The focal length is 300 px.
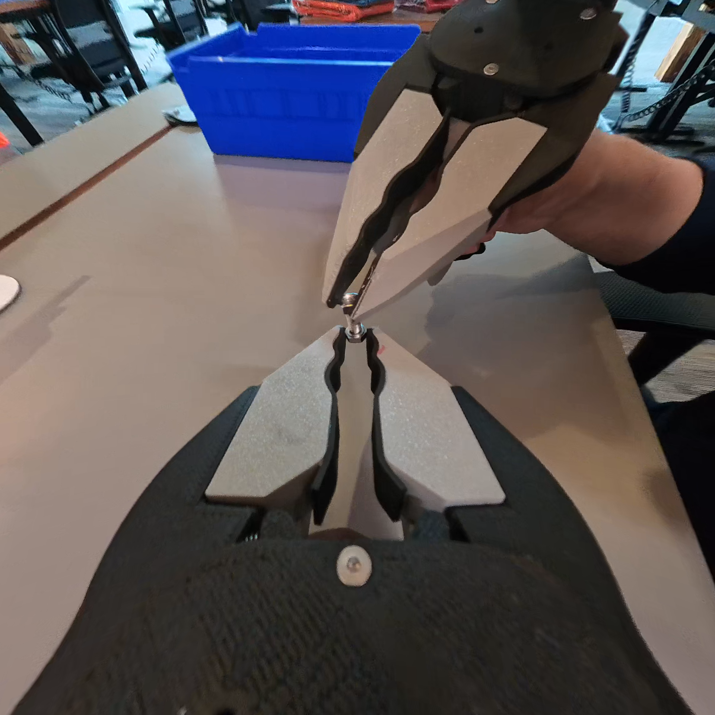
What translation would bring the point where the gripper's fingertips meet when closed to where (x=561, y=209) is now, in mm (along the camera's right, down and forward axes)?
(136, -83, 47)

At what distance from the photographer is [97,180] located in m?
0.398

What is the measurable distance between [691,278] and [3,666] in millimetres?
482

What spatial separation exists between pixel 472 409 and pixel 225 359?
19.3 cm

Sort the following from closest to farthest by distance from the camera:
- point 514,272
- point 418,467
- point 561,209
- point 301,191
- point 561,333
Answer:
point 418,467 → point 561,209 → point 561,333 → point 514,272 → point 301,191

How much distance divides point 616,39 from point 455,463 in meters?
0.172

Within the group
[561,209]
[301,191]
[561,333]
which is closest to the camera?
[561,209]

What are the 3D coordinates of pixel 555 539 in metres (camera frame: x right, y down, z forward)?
(0.038, 0.035, 0.057)

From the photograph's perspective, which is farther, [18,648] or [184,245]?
[184,245]

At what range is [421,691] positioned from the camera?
0.038 meters

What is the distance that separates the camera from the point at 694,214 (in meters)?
0.214

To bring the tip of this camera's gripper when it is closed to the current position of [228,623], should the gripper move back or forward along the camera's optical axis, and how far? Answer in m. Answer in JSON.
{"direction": "back", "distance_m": 0.109}

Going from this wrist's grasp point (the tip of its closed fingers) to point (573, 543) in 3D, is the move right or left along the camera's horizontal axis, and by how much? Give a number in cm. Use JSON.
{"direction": "right", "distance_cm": 4.1}

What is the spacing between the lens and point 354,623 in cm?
4.4

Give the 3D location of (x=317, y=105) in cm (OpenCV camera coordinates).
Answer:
(-4.7, -29.9, 35.6)

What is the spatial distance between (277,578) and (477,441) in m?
0.054

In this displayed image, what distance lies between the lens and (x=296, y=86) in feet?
1.125

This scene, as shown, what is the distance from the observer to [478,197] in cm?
11.2

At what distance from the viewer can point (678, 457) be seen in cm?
23.2

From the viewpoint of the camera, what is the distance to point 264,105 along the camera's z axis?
14.44 inches

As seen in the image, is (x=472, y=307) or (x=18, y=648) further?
(x=472, y=307)

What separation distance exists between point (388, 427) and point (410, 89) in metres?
0.149

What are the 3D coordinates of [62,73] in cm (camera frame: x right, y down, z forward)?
(-188.0, -181.4, 191.3)

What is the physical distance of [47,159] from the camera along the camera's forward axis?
0.438 meters

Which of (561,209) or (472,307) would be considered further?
(472,307)

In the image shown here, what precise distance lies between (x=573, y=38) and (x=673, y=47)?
462.8 cm

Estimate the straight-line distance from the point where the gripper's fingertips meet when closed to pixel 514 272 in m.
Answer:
0.201
